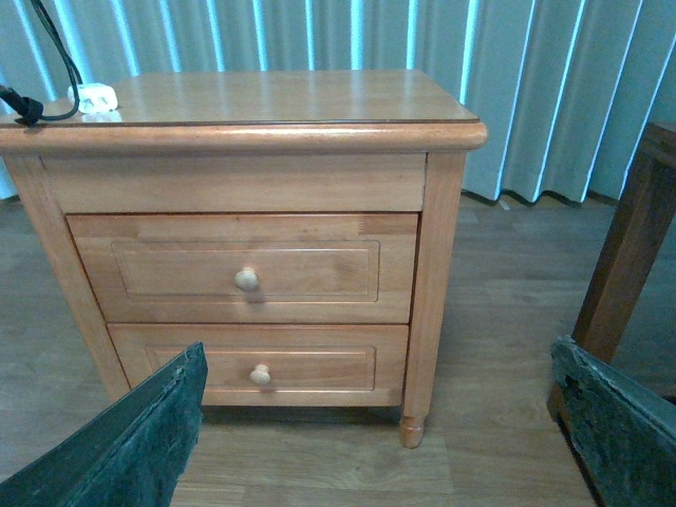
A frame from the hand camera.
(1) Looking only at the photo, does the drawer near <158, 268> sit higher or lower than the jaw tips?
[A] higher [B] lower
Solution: A
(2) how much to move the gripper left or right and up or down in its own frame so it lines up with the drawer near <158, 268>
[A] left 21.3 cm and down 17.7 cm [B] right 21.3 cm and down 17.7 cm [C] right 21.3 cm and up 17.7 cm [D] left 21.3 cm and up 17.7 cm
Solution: A
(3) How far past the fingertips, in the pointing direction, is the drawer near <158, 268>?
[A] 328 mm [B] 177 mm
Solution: A
